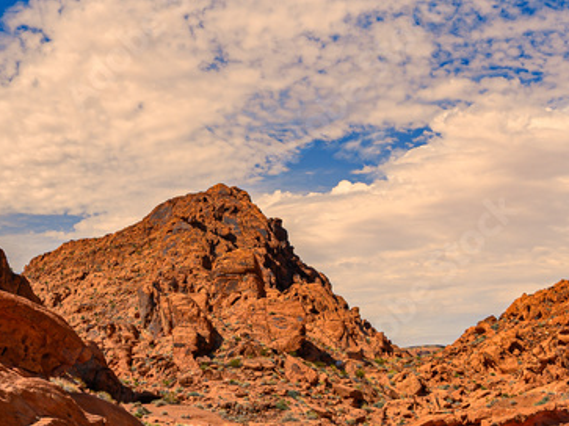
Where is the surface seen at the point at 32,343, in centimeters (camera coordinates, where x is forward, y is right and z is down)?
(1660, -551, 287)

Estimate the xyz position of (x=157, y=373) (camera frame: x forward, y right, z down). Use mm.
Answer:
(62720, -10467, 13301)

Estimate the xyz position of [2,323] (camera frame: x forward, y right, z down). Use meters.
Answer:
(16.18, -5.99, 2.37)

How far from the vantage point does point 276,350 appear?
6648 cm

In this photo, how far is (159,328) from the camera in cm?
7086

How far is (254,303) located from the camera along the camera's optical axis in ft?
248

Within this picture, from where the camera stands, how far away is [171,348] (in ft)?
213

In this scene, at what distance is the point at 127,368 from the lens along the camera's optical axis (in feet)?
216

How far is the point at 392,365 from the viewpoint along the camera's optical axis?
243ft

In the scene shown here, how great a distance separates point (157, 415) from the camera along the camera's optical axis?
4882 centimetres

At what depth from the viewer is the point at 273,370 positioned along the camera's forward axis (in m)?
61.8

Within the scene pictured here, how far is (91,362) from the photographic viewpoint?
50102 millimetres
